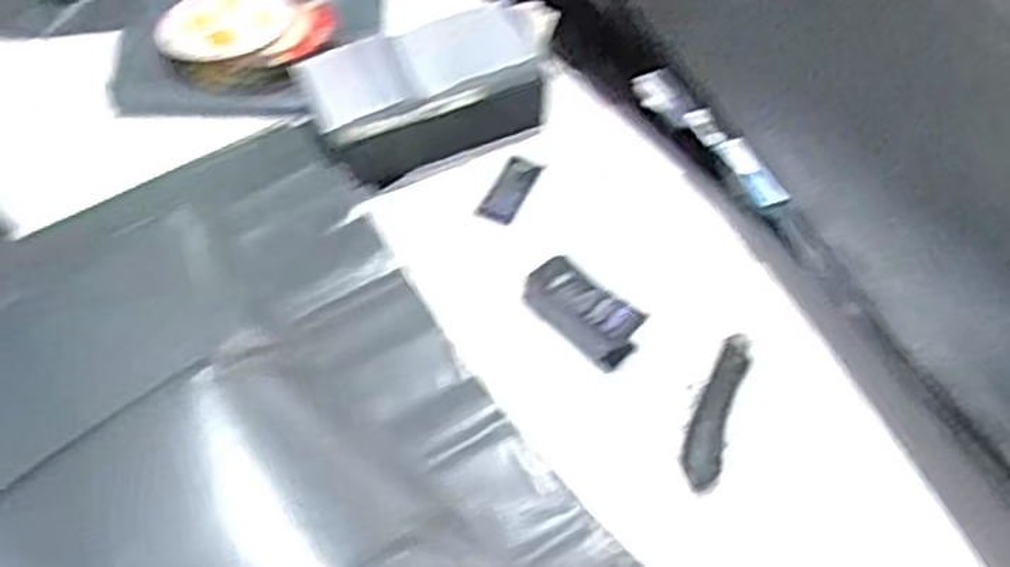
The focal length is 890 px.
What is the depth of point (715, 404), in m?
0.69
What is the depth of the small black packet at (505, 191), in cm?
84.4
